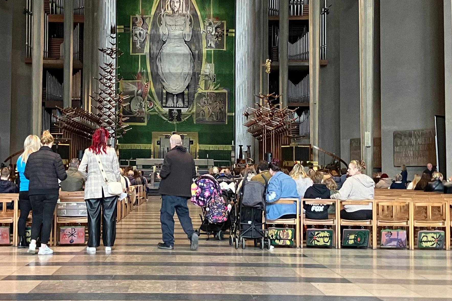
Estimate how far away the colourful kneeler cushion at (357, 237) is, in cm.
896.1
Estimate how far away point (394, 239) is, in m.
8.95
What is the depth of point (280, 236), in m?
8.89
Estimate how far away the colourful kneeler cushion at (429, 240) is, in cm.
900.8
